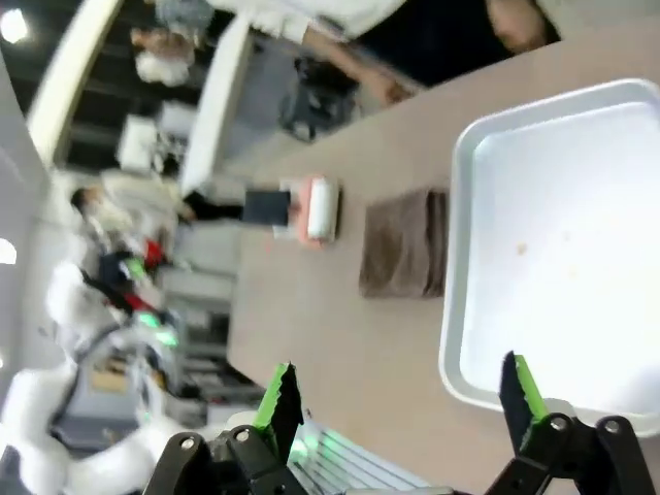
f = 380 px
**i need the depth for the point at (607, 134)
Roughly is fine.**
Around 31 cm.

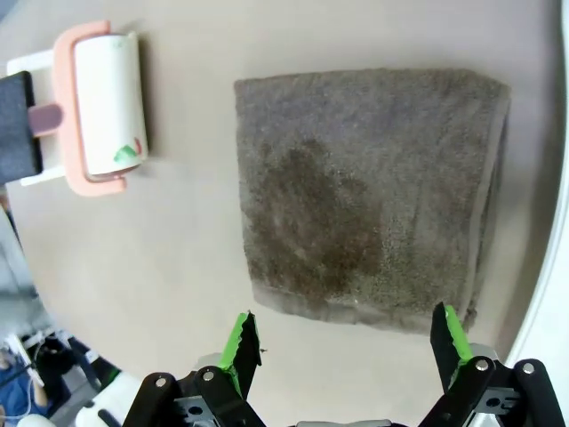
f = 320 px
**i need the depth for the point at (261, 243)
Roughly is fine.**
Around 22 cm.

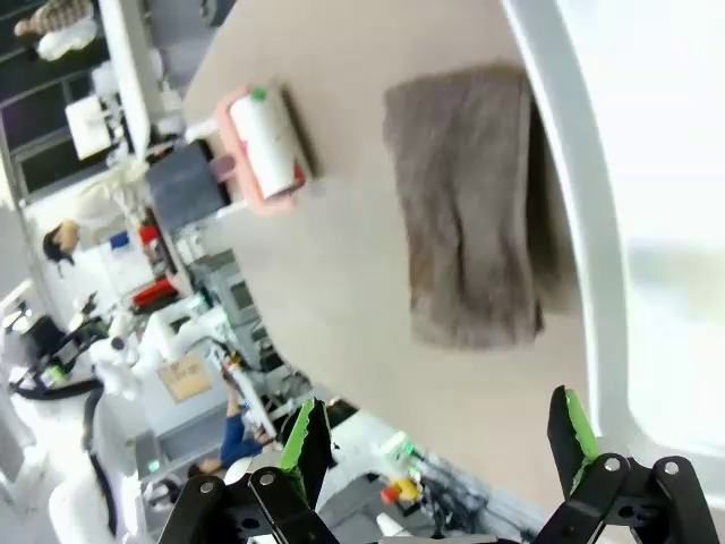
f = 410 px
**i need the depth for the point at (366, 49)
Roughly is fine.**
Around 27 cm.

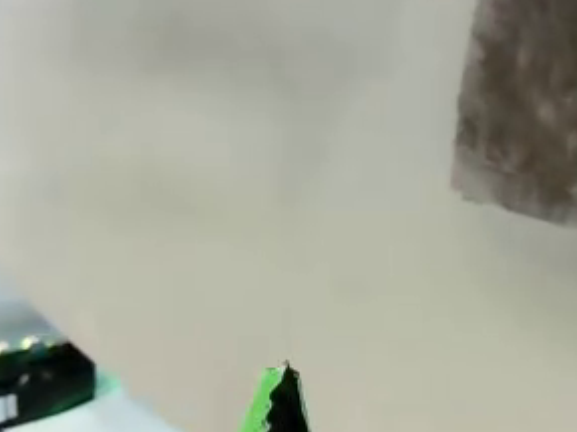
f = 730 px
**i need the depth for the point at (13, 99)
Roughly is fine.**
Around 65 cm.

